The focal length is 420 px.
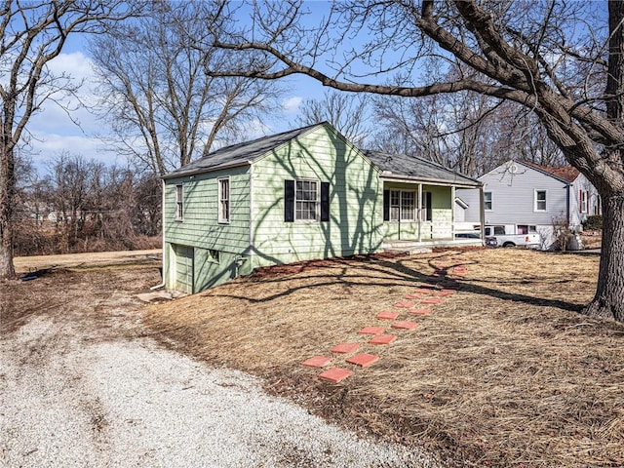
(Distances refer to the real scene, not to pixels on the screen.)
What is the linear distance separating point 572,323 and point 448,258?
7.69 metres

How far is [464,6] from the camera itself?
4.68 m

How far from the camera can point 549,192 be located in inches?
1048

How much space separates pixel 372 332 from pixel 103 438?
132 inches

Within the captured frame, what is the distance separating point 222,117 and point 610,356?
27139 millimetres

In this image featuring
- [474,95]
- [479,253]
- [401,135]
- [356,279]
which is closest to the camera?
[356,279]

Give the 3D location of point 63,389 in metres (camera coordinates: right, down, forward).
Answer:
(-2.83, 1.77, 4.81)

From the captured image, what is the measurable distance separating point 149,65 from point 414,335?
27.0m

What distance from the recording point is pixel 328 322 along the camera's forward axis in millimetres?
6387

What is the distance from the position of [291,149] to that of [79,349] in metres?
7.38

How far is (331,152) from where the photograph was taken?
12867 millimetres

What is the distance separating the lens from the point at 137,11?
14.3 meters

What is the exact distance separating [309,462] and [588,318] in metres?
4.21

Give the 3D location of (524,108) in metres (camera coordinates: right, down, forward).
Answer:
(2.99, -1.77, 5.96)

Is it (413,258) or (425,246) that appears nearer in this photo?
(413,258)

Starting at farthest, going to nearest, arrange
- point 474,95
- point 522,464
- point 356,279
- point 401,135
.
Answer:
point 401,135, point 474,95, point 356,279, point 522,464

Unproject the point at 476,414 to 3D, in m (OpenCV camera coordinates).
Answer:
(1.32, 1.45, 3.38)

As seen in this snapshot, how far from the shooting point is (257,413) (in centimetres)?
381

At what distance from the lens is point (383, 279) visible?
9.25 meters

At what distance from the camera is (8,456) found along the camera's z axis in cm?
322

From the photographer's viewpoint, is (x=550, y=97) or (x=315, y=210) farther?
(x=315, y=210)

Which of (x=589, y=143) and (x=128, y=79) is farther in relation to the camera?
(x=128, y=79)

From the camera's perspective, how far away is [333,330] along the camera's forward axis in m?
5.99
